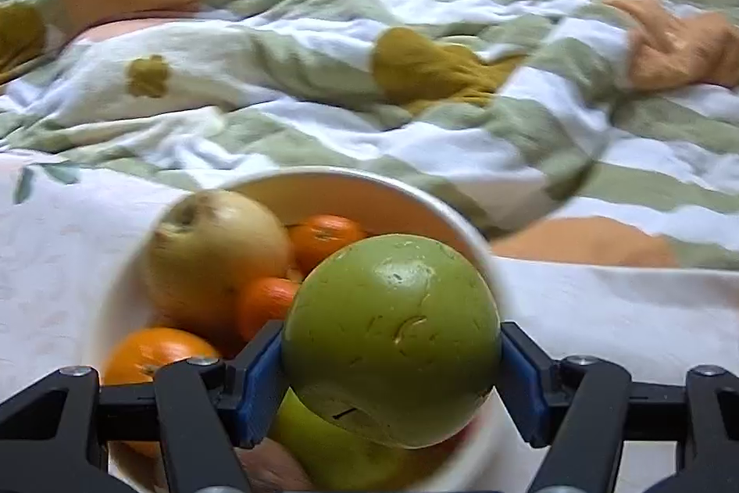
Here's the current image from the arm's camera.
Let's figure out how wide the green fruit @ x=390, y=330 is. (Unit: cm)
4.6

